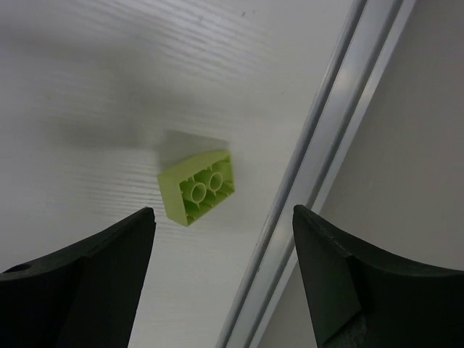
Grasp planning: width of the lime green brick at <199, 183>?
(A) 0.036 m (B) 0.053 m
A
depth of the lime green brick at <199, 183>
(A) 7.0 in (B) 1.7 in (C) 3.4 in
A
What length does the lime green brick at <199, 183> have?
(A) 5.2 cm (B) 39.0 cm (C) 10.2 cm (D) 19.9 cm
A
